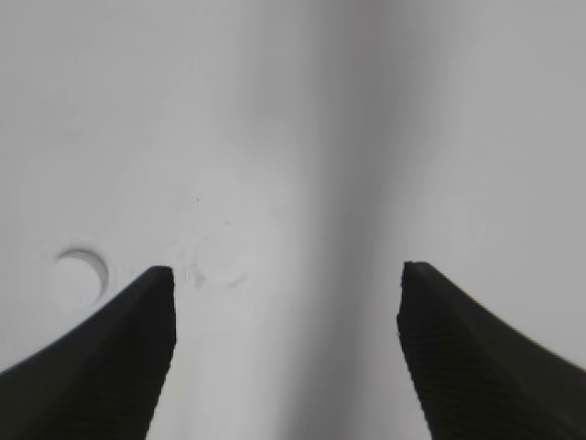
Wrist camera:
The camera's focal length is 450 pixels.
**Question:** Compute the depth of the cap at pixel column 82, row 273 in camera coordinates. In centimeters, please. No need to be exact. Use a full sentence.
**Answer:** Looking through the camera, the cap at pixel column 82, row 273 is about 32 cm away.

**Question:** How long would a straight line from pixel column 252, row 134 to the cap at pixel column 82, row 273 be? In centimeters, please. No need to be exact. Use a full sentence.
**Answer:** Between pixel column 252, row 134 and the cap at pixel column 82, row 273, the distance is 15 cm.

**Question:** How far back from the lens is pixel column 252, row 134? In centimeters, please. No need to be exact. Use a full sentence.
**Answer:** Pixel column 252, row 134 has a depth from the camera of 29 cm.

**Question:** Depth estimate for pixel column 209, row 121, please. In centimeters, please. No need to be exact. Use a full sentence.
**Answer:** The distance between the lens and pixel column 209, row 121 is 29 cm.

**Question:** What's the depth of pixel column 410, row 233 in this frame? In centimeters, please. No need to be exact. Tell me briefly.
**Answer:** The depth at pixel column 410, row 233 is 31 cm.

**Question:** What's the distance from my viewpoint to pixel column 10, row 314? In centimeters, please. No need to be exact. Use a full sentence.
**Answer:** The z-distance from the camera to pixel column 10, row 314 is 32 cm.

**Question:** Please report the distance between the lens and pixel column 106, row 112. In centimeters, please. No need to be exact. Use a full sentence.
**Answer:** Seen from the camera, pixel column 106, row 112 lies at a depth of 29 cm.

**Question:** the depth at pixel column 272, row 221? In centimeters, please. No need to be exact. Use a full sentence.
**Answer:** From the look of it, pixel column 272, row 221 is 31 cm from the camera.

